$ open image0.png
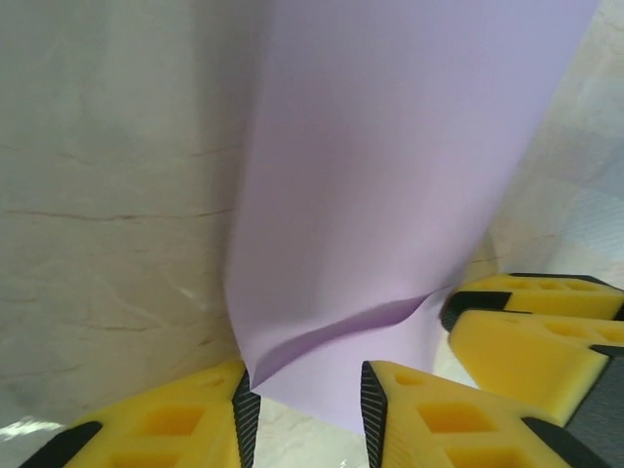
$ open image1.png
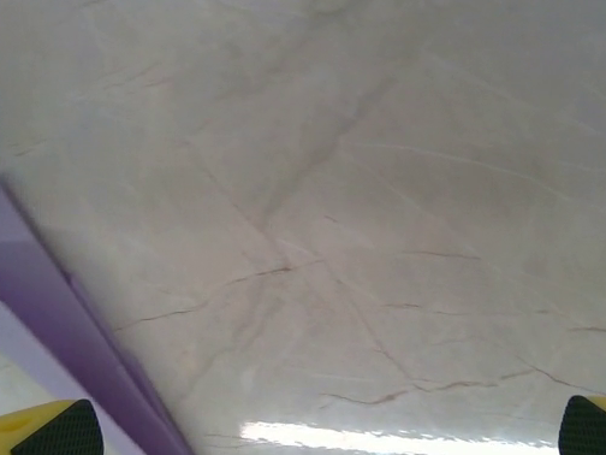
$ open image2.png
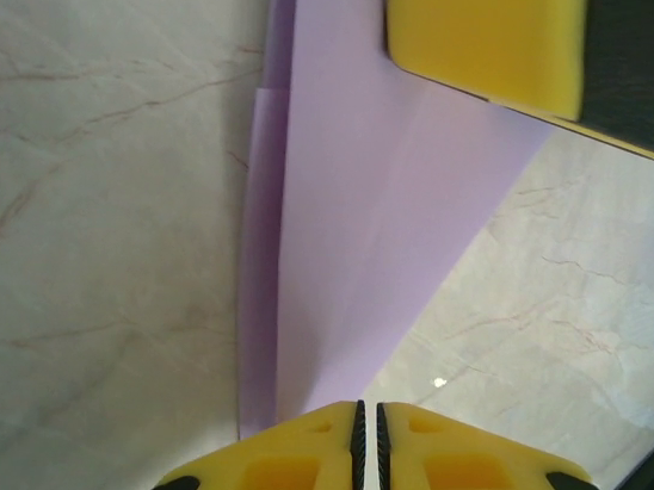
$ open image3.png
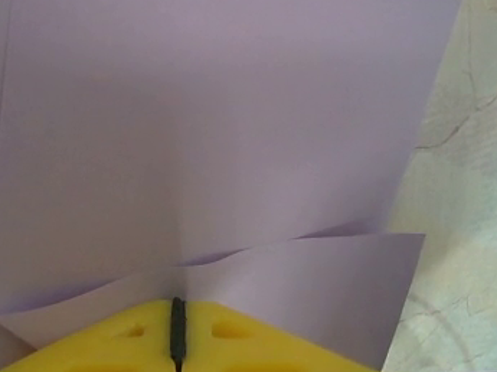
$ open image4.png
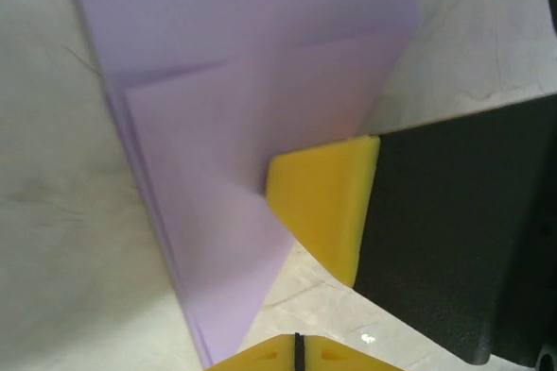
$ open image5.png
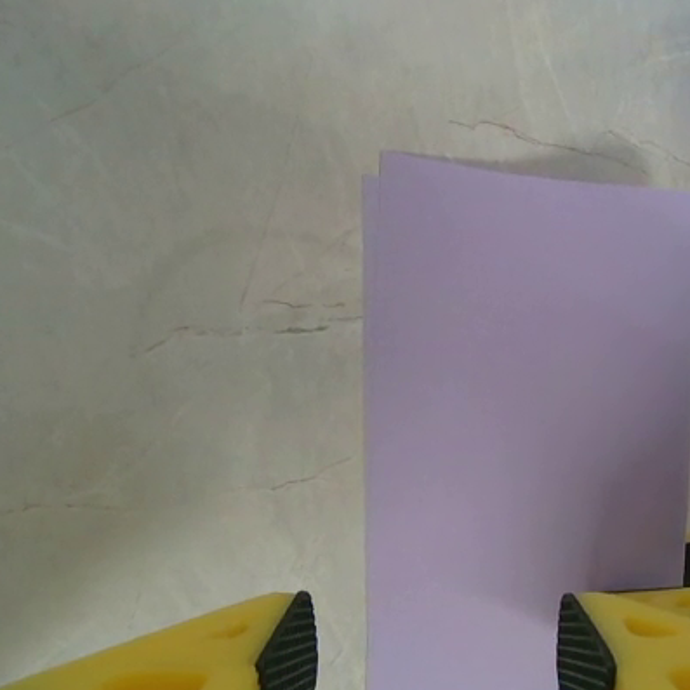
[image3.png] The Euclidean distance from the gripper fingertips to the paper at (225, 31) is 2.0 inches.
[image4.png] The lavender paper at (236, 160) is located 2.2 inches from the end effector's fingertips.
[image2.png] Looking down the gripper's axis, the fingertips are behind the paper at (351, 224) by 1.1 inches.
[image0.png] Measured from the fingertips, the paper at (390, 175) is 2.1 inches away.
